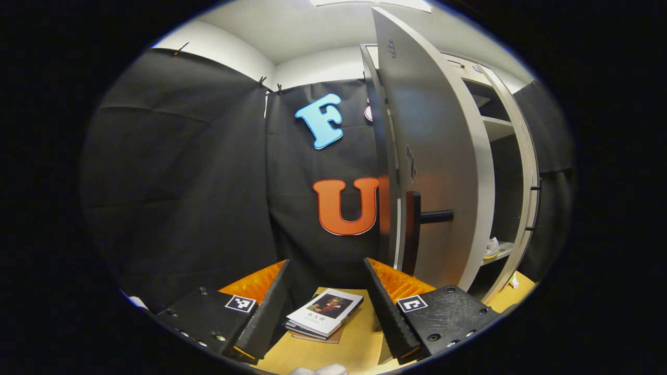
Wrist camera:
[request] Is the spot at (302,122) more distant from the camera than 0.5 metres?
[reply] yep
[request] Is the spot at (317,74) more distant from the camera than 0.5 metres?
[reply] yep
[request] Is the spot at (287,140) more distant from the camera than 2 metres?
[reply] nope
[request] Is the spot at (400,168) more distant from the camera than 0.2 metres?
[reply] yep
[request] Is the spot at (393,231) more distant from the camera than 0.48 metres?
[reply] nope
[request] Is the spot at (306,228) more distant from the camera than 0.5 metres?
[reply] yep
